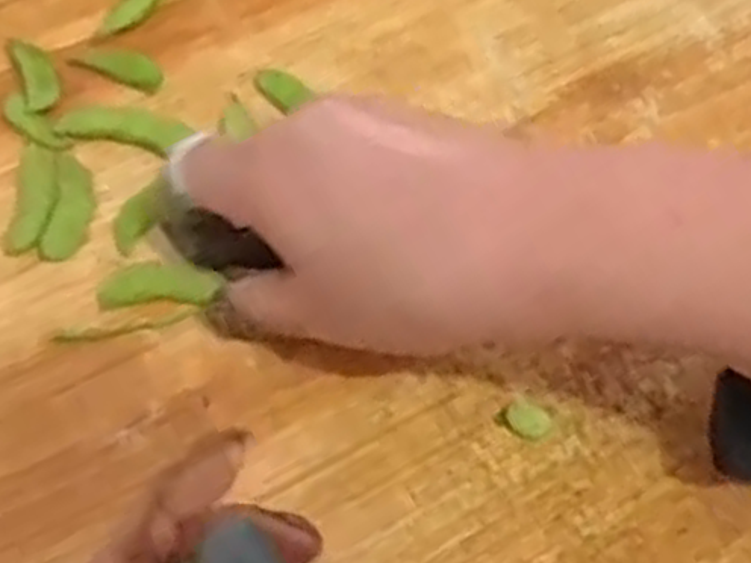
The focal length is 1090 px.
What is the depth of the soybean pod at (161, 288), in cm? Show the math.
Opposite edges: (98, 286), (225, 280)
Actual size ≈ 4.2 cm
Size in pixels = √((225 − 98)² + (286 − 280)²) = 127 px
Depth = focal length × actual size / size in pixels = 1090 × 4.2 / 127 = 36.0 cm
